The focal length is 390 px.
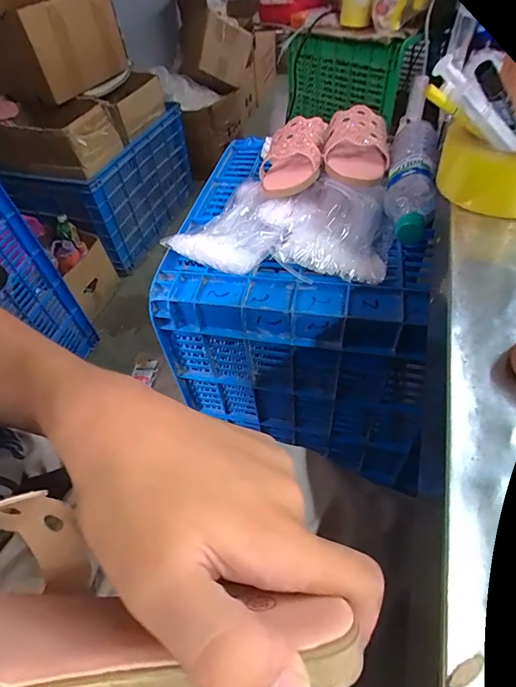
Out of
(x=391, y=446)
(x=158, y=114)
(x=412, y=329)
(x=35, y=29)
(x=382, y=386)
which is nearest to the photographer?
(x=412, y=329)

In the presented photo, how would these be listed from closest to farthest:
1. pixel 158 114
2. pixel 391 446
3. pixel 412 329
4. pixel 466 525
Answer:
pixel 466 525 → pixel 412 329 → pixel 391 446 → pixel 158 114

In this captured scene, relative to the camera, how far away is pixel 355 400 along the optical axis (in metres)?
0.531

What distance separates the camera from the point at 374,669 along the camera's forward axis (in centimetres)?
21.5

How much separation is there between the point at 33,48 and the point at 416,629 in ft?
5.556

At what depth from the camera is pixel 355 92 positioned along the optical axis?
1182 millimetres

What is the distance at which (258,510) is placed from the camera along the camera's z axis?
0.485ft

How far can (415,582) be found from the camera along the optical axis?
0.230m

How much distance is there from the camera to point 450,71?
30.3cm

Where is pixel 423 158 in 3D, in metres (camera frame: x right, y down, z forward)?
(0.203, -0.228, 0.475)

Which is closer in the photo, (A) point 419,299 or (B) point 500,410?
(B) point 500,410

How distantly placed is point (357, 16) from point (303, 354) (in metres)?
0.910

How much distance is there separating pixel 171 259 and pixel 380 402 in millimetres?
337

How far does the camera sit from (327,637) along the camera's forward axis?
4.84 inches

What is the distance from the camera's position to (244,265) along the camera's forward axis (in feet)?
1.499

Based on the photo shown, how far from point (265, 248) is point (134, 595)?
409 mm

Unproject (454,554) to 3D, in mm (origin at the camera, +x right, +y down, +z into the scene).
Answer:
(91, 98, 178)

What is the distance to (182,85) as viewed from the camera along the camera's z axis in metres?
1.818

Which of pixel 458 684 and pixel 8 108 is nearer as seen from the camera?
pixel 458 684

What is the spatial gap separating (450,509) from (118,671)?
0.157 metres

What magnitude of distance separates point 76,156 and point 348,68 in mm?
889

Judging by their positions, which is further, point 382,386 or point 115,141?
point 115,141

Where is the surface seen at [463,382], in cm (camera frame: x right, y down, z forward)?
(12.6, 2.4, 23.8)
